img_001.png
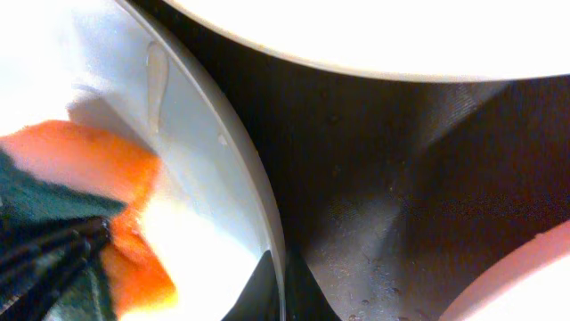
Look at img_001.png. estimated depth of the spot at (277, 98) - 8.6 cm
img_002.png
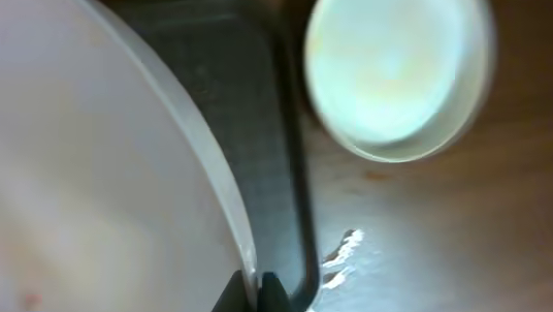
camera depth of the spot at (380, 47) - 31.7 cm
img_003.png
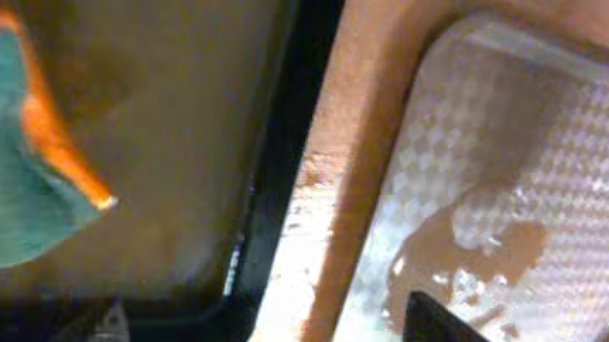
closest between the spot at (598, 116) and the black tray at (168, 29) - the black tray at (168, 29)
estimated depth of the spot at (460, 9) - 29.5 cm
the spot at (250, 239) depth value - 25.9 cm
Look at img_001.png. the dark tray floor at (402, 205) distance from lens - 8.1 cm
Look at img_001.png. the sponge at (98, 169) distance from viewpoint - 10.4 cm
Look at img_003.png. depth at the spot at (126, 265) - 23.9 cm
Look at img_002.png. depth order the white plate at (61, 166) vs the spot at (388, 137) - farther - the spot at (388, 137)
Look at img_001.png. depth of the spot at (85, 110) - 11.3 cm
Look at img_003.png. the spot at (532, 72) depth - 34.3 cm
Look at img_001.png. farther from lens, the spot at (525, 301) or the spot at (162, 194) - the spot at (162, 194)
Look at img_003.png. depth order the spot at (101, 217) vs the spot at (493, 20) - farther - the spot at (493, 20)
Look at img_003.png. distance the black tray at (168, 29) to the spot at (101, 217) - 9.9 cm
